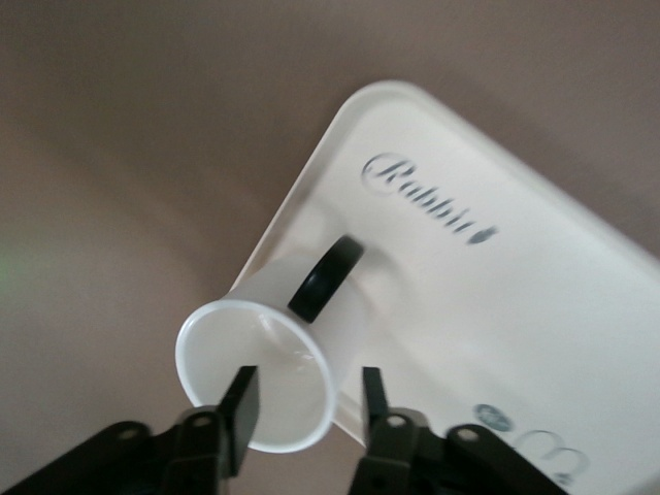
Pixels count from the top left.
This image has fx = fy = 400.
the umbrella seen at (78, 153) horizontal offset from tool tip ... No umbrella visible.
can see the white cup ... Yes.
